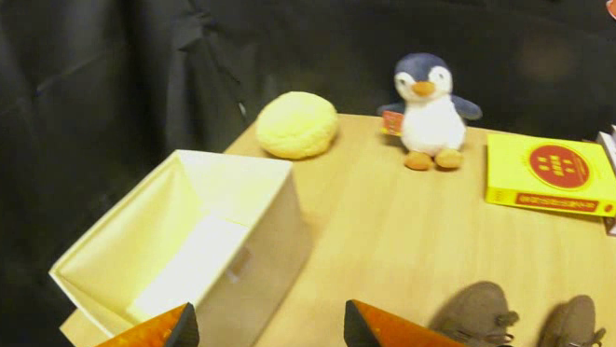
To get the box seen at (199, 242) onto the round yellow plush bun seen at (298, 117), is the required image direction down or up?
up

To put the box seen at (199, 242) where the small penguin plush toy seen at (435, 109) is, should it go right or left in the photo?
right

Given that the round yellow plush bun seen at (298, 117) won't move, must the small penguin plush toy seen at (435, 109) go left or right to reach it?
left

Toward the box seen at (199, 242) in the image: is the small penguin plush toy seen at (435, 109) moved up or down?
down

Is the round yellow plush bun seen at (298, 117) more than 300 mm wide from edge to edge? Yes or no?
no

